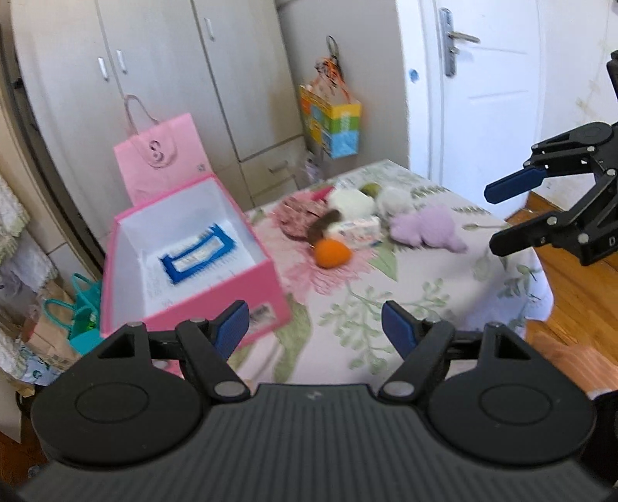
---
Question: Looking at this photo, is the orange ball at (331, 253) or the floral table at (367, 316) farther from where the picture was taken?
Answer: The orange ball, I'd say.

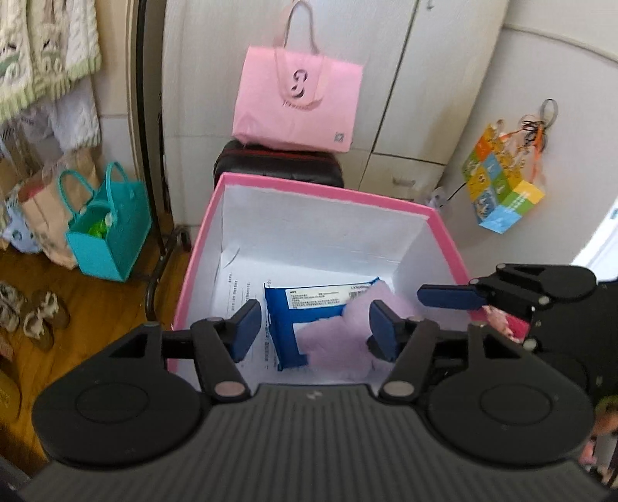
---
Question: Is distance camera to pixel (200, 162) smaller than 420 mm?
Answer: No.

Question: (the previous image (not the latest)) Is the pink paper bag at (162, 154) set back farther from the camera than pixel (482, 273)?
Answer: Yes.

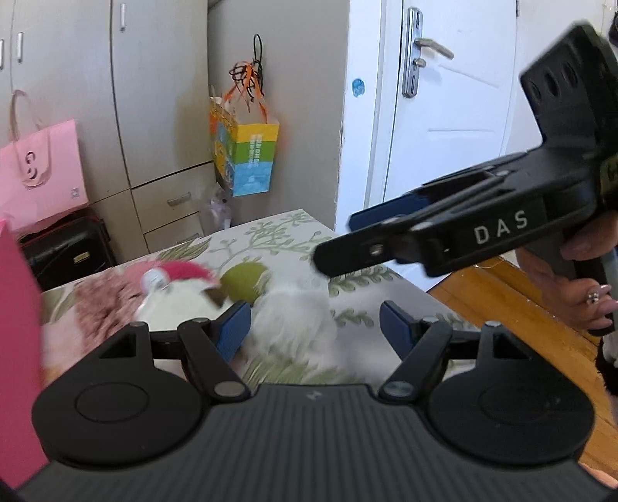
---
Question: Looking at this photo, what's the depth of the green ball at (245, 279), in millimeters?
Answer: The depth is 236 mm.

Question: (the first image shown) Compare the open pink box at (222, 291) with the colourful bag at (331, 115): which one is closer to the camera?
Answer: The open pink box, by the look of it.

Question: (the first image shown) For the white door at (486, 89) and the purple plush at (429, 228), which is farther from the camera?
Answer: That would be the white door.

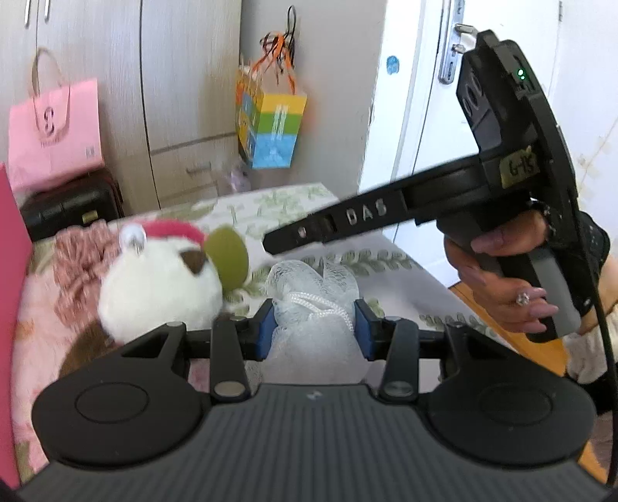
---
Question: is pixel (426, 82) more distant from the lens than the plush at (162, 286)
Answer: Yes.

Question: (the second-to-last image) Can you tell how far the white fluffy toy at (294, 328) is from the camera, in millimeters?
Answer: It's about 191 mm away.

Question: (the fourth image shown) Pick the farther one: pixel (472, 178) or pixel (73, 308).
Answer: Pixel (73, 308) is further.

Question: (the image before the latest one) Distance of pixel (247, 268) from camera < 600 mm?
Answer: Yes.

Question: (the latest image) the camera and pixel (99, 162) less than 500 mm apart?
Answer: No.

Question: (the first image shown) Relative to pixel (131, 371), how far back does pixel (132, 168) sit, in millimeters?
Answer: 780 mm farther.

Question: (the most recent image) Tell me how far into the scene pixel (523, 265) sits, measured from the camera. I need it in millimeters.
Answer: Its depth is about 126 mm.

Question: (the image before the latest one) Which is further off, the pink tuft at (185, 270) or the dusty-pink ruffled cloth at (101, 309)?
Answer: The pink tuft is more distant.

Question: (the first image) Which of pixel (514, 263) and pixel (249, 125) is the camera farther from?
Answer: Pixel (249, 125) is farther.

